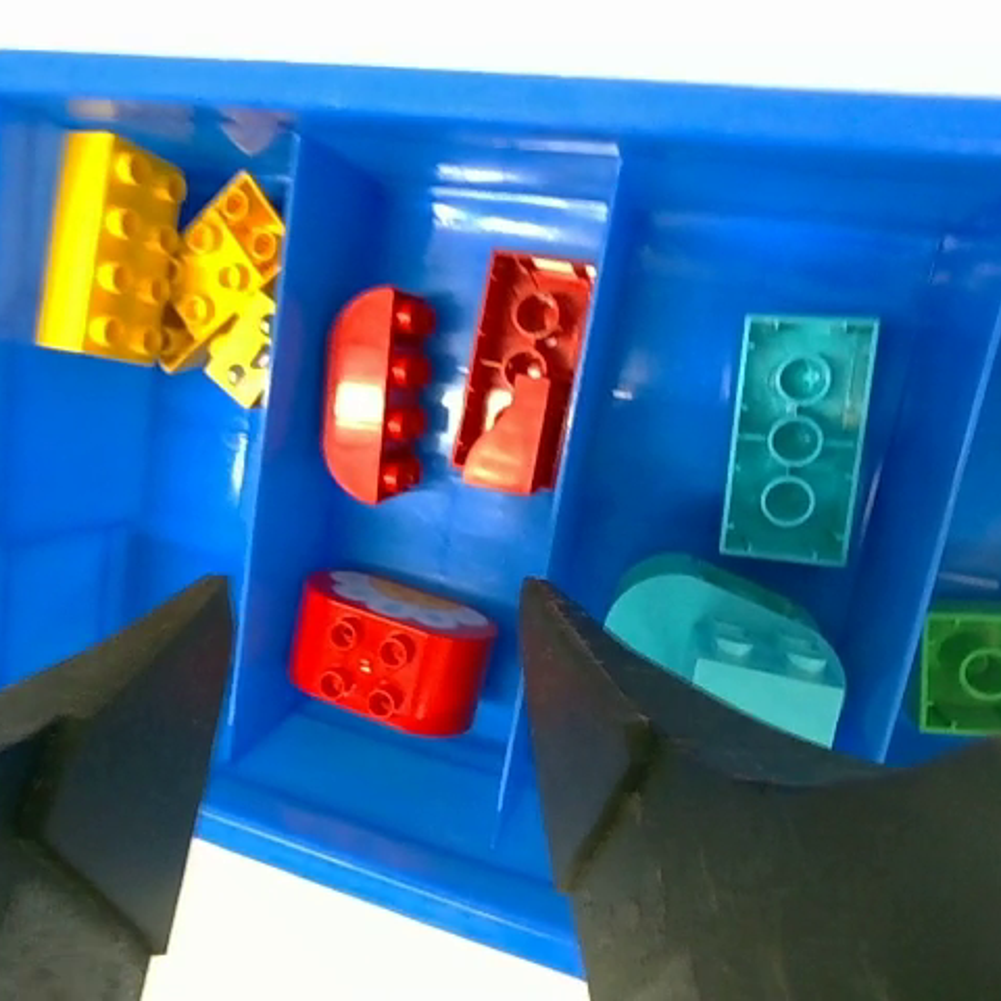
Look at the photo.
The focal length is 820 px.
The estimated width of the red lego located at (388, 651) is 5.8 centimeters.
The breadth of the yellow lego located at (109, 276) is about 3.7 centimeters.
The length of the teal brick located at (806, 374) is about 6.3 centimeters.
